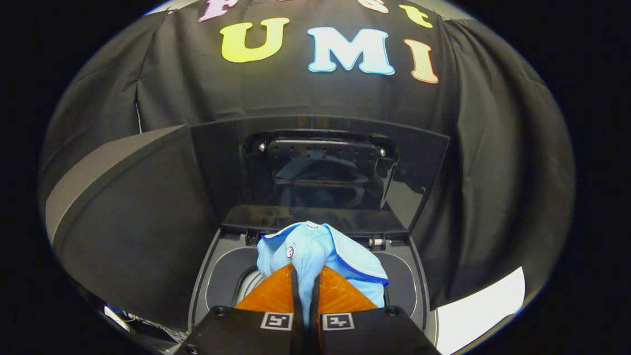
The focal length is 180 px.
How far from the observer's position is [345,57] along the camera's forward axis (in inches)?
23.29

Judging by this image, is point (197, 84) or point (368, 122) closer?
point (368, 122)

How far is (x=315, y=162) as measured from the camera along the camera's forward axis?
0.220m

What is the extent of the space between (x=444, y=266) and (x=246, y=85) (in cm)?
129.0

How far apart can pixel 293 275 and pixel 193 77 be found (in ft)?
3.171

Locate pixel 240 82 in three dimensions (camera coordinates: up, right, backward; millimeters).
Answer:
(483, -318, -654)

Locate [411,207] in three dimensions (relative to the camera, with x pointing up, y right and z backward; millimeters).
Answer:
(-52, 155, -263)

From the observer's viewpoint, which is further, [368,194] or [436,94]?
[436,94]

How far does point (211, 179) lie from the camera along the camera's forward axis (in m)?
0.247

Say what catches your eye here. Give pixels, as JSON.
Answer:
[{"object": "dark grey panel", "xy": [130, 223]}, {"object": "light blue garment", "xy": [313, 248]}]

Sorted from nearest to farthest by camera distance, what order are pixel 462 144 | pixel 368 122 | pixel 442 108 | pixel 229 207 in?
pixel 368 122 → pixel 229 207 → pixel 462 144 → pixel 442 108

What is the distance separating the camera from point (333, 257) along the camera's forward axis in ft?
0.417

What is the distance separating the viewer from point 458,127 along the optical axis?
1.914 ft

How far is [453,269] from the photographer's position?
1.736 ft

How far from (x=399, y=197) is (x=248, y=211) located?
9.28 inches

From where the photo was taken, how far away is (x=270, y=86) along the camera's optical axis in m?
0.673

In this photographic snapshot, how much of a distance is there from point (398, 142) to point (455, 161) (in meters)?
0.684

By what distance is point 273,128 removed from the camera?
20.2cm
